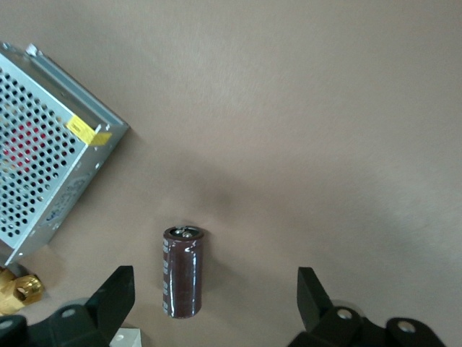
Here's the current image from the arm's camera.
(1) To put the brass fitting at the image centre by sliding the object itself, should it move left or right?
Solution: Right.
(2) Mirror the photo across its vertical centre line. From the brass fitting, which way is the brown electrolytic capacitor now, left or right?
Solution: Left.
